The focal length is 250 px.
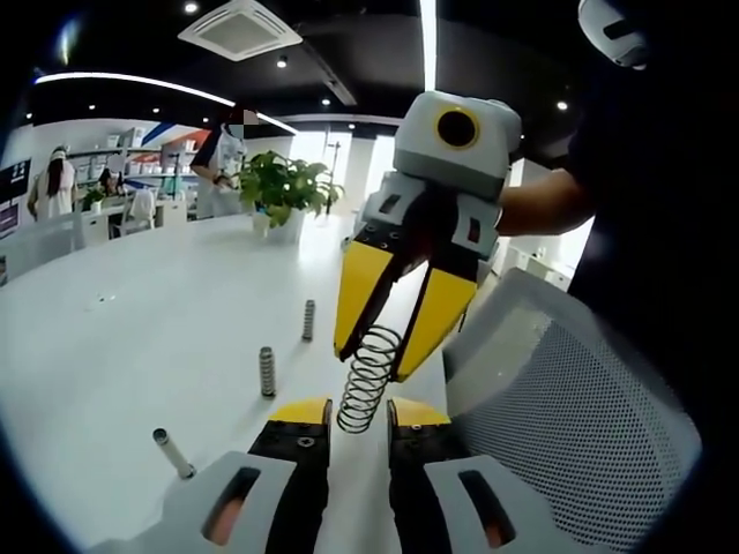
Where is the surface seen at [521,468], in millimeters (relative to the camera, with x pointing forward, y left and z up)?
(123, -125, -146)

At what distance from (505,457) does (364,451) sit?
0.127 m

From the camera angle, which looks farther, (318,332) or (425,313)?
(318,332)

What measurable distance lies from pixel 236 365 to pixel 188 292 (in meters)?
0.231

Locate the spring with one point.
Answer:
(368,381)

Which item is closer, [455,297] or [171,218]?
[455,297]

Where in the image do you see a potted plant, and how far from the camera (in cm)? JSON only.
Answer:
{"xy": [270, 184], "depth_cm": 72.5}

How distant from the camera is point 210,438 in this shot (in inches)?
5.81

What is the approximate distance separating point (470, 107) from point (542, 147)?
523.4 cm

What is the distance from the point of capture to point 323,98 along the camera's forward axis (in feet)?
12.296

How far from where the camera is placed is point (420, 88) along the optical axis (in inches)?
116.26

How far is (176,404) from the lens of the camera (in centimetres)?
16.3

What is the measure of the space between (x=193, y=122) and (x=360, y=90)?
3402 millimetres

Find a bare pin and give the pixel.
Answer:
[173, 453]

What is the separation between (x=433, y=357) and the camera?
330 millimetres

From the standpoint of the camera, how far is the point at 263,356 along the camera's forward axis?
0.644 ft

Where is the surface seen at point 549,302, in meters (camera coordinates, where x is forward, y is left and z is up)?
(0.225, -0.214, -0.020)

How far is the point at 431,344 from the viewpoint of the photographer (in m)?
0.078

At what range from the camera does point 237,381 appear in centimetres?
22.1

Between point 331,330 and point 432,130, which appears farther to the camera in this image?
point 331,330
